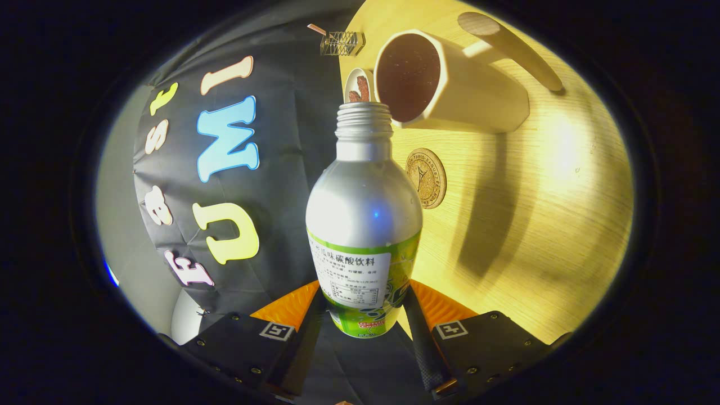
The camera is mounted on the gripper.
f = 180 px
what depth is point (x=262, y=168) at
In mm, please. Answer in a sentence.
The camera is separated from point (x=262, y=168) by 607 millimetres.
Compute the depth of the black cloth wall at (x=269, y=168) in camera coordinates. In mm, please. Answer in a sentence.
Along the camera's viewing axis, the black cloth wall at (x=269, y=168) is 614 millimetres out.
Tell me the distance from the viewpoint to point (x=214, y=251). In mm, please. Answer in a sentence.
Looking through the camera, point (x=214, y=251) is about 627 millimetres away.
